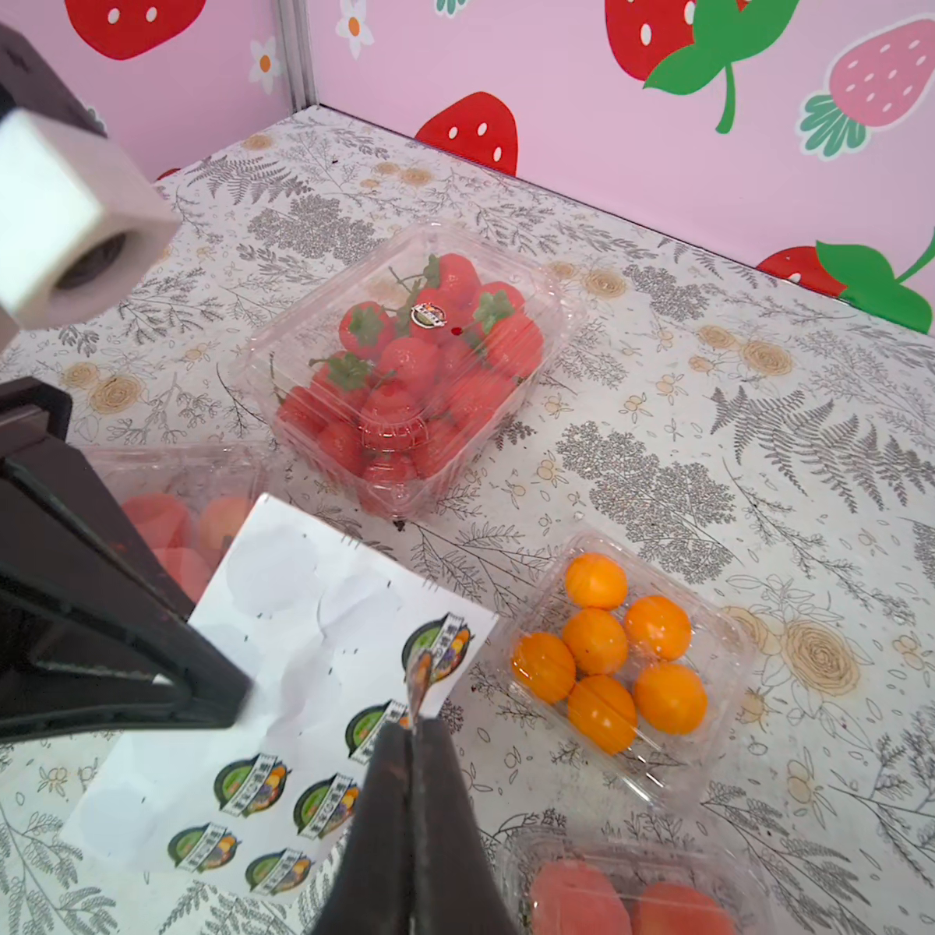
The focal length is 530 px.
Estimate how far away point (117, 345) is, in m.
0.444
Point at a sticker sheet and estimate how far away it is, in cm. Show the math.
Pixel: (285, 640)
Edges: (191, 874), (382, 554)
Apparent span = √((382 − 191)² + (874 − 554)²) = 373 px
True span ≈ 10.0 cm
Depth = focal length × true span / apparent span = 530 × 10.0 / 373 = 14.2 cm
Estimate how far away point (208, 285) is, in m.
0.493
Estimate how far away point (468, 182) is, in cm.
61.2
